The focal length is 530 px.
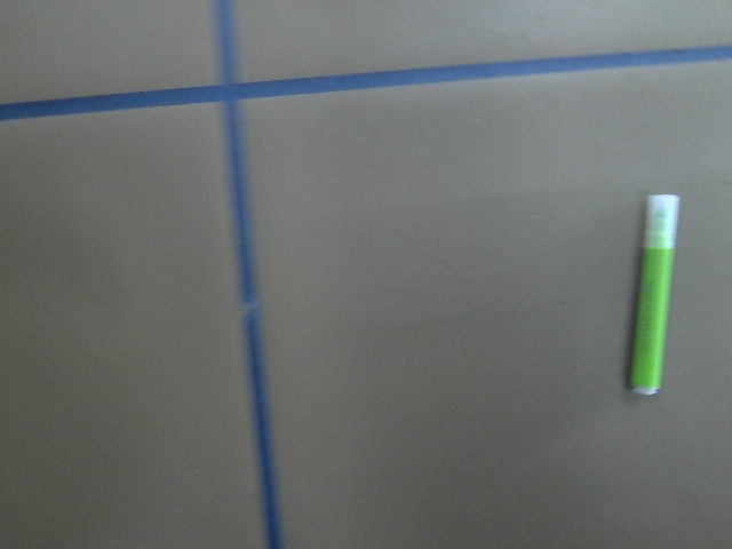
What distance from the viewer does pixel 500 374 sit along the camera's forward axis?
36.0 cm

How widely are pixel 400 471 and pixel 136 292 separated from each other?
20.8 centimetres

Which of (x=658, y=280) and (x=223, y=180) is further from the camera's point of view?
(x=658, y=280)

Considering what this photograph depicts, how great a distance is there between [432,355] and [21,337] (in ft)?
0.856

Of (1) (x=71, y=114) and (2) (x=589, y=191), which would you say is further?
(2) (x=589, y=191)

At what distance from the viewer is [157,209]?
1.099 ft

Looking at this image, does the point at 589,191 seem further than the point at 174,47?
Yes

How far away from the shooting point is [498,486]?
363mm

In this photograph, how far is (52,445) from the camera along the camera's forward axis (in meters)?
0.334

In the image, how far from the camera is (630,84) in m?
0.361

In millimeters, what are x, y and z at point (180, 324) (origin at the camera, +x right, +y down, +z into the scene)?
(-119, 30, 339)

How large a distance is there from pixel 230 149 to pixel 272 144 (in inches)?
1.05

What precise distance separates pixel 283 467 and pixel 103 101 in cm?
25.8

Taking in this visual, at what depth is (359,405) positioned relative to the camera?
352 mm

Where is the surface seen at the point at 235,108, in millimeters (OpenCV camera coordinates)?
(-83, -107, 337)

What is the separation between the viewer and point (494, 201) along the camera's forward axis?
13.99 inches

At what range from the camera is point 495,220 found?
356 mm

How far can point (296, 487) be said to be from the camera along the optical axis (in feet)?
1.147

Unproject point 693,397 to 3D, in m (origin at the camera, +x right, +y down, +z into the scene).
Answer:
(0.231, 0.085, 0.374)

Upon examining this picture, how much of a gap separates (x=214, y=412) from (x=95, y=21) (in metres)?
0.256

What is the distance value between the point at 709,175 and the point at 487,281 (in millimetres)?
174
